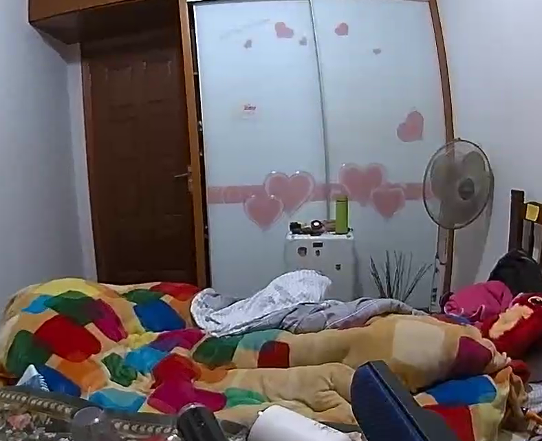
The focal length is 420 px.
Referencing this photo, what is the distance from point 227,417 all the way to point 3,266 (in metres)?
1.75

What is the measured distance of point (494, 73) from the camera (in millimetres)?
1765

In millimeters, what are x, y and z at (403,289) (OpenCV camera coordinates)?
(801, 389, 2432)

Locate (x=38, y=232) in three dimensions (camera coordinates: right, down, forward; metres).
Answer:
(-1.411, 0.065, 2.334)

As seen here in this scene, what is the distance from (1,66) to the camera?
1.89m

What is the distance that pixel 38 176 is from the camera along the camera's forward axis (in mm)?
2353

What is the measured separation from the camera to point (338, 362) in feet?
3.07

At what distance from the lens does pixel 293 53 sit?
7.554ft

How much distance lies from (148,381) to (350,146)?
1793 millimetres

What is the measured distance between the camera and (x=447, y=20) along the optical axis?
84.59 inches

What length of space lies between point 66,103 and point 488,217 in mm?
2840

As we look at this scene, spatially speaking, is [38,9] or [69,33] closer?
[38,9]

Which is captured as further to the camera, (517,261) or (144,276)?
(144,276)

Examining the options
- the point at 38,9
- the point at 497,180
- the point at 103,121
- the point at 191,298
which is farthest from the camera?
the point at 103,121

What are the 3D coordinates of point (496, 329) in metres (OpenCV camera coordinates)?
(0.670, 0.293, 1.083)

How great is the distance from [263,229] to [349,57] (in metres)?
1.12

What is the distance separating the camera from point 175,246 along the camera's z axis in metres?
3.01

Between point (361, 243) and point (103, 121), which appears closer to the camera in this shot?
point (361, 243)

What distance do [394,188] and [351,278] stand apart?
630mm

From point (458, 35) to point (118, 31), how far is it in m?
2.24

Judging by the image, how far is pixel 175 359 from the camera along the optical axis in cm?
95.8

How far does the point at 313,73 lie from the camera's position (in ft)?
7.61

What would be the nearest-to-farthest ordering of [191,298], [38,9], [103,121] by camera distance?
1. [191,298]
2. [38,9]
3. [103,121]
